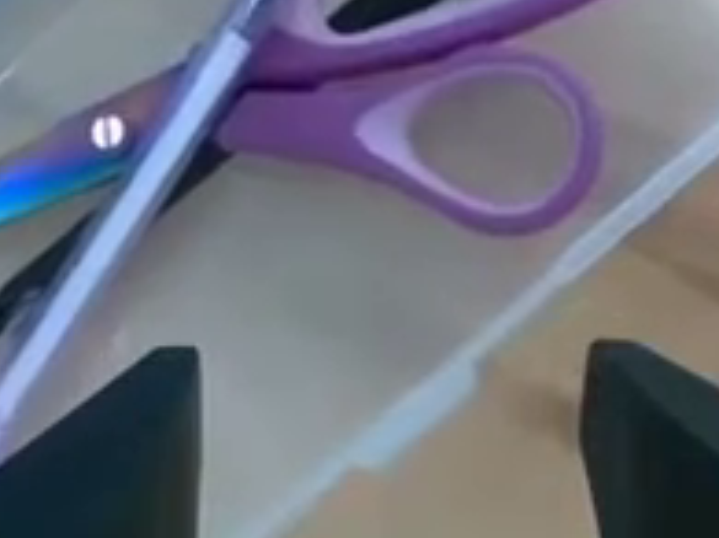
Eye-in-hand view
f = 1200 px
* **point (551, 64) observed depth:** 0.23 m
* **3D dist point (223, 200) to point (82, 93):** 0.04 m
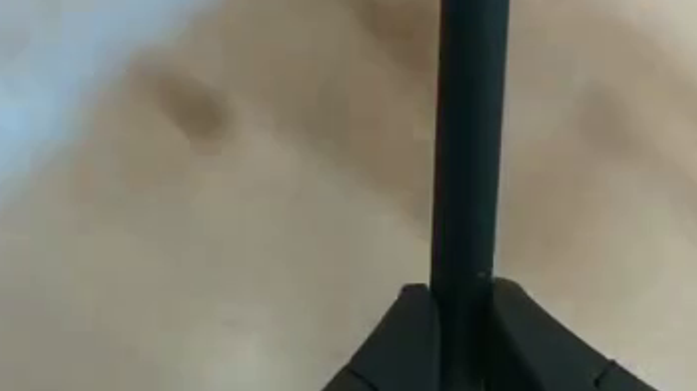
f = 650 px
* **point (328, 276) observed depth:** 0.14 m
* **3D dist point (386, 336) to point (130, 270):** 0.07 m
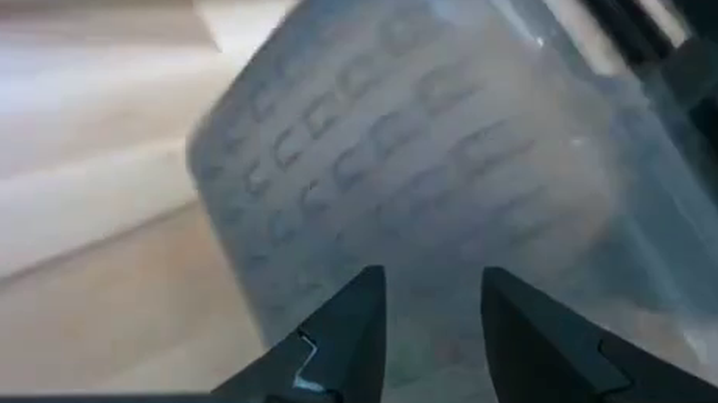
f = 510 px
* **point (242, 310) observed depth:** 0.23 m
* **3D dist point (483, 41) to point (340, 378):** 0.11 m
